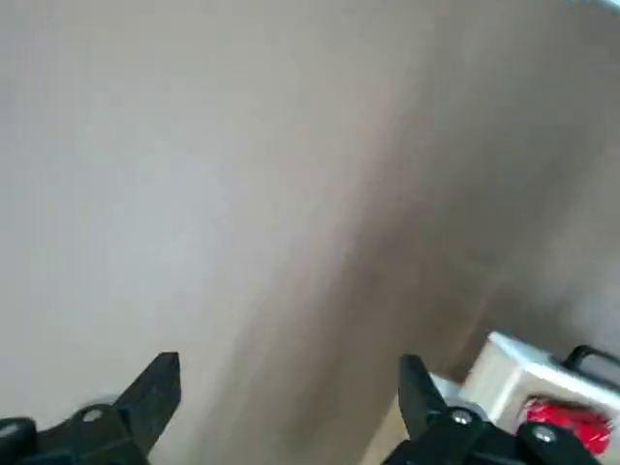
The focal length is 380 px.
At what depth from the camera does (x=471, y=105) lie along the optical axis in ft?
1.776

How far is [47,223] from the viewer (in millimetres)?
558

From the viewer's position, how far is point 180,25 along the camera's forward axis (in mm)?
519

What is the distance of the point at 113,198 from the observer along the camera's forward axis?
1.818 feet

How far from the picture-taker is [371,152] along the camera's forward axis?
0.542 metres

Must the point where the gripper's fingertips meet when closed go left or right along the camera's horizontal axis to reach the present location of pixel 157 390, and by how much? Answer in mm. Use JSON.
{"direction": "left", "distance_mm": 43}

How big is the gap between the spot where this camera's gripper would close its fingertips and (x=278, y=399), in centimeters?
49.6

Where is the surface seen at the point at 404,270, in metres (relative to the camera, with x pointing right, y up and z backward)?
(0.142, -0.050, -0.575)

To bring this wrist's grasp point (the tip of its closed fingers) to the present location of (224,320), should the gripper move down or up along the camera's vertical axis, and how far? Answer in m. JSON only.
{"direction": "down", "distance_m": 0.076}

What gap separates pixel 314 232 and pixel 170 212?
0.213 metres

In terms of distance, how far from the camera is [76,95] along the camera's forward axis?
54.2 centimetres

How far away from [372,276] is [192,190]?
0.973ft

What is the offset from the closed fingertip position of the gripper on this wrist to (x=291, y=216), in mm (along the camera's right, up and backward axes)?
(-22, 82, -395)

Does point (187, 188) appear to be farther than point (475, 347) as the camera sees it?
No

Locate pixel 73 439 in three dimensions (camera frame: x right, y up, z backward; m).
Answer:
(-0.058, -0.049, -0.090)

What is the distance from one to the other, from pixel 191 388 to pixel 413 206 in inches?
17.73

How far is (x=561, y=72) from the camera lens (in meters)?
0.537

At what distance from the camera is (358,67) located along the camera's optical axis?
522 millimetres

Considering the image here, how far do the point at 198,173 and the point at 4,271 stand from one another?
337 mm

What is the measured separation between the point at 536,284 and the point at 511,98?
0.284 m

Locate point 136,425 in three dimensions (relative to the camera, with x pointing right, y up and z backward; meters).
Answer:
(-0.052, -0.056, -0.111)

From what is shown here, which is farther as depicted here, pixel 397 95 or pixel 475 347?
pixel 475 347

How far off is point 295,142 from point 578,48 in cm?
42.7

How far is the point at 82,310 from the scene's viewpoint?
1.900ft

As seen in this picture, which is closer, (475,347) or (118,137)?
(118,137)
